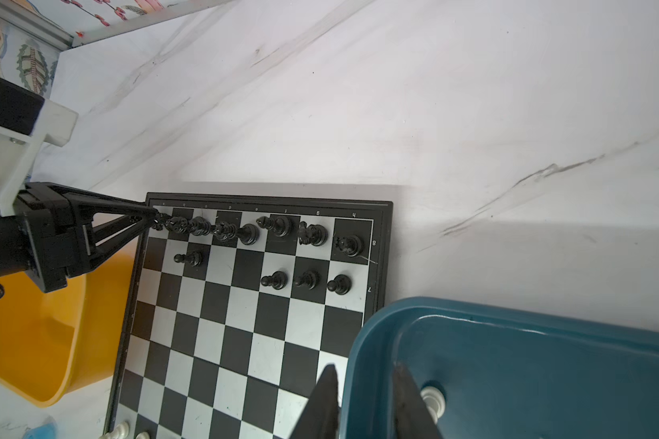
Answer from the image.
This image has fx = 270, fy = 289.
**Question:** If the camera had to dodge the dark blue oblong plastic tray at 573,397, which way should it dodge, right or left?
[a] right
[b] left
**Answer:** [b] left

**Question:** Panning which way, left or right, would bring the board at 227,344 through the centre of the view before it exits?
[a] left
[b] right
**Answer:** [a] left

